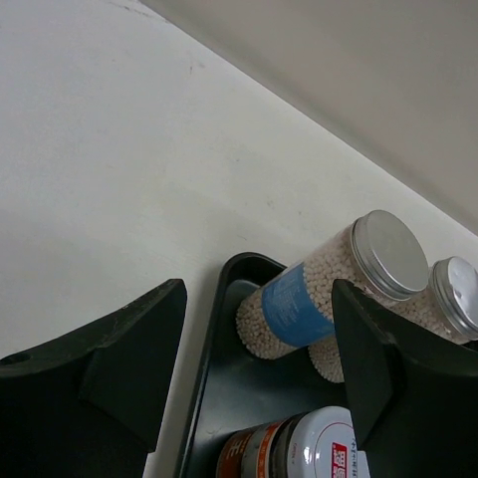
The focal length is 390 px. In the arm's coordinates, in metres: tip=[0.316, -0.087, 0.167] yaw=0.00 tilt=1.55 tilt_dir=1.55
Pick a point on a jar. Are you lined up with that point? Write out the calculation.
Jar: at (374, 253)
Going straight down, the gripper lands at: (120, 391)
Error right in the picture ≈ 0.082 m
Error up in the picture ≈ 0.054 m
Picture right, in the arm's axes = (cos(yaw), sin(yaw)) = (cos(0.00), sin(0.00)) = (1.000, 0.000)
Picture up, in the arm's axes = (-sin(yaw), cos(yaw)) = (0.000, 1.000)
Move = error right · picture right + error up · picture up = 0.082 · (1.000, 0.000) + 0.054 · (0.000, 1.000) = (0.082, 0.054) m
Target = tip + move = (0.316, -0.087) + (0.082, 0.054) = (0.398, -0.033) m
Length of the move = √(0.082² + 0.054²) = 0.098 m
Lined up (within 0.02 m)? 0.098 ≥ 0.02, so no
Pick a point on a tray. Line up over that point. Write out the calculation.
Tray: at (244, 390)
Going straight down, the gripper lands at: (120, 391)
Error right in the picture ≈ 0.092 m
Error up in the picture ≈ 0.017 m
Picture right, in the arm's axes = (cos(yaw), sin(yaw)) = (cos(0.00), sin(0.00)) = (1.000, 0.000)
Picture up, in the arm's axes = (-sin(yaw), cos(yaw)) = (0.000, 1.000)
Move = error right · picture right + error up · picture up = 0.092 · (1.000, 0.000) + 0.017 · (0.000, 1.000) = (0.092, 0.017) m
Target = tip + move = (0.316, -0.087) + (0.092, 0.017) = (0.408, -0.070) m
Length of the move = √(0.092² + 0.017²) = 0.094 m
Lined up before the move (within 0.02 m)? 0.094 ≥ 0.02, so no
